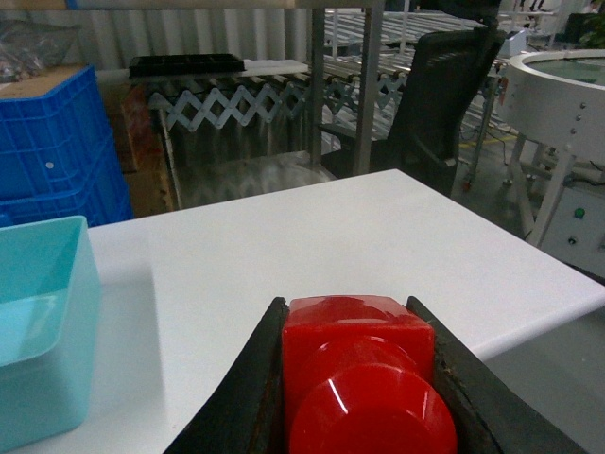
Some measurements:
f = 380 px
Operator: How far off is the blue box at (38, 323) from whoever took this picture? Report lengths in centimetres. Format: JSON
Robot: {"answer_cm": 45.2}
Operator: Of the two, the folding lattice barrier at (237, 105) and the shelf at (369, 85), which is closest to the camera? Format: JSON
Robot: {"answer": "shelf"}
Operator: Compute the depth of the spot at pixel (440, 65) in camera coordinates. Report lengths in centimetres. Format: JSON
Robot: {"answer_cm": 119.5}
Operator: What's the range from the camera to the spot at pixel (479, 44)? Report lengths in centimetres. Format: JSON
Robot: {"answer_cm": 123.5}
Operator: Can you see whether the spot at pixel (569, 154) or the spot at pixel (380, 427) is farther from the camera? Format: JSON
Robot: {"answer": "spot at pixel (569, 154)"}
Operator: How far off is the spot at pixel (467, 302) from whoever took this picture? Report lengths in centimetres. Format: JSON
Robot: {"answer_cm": 50.8}
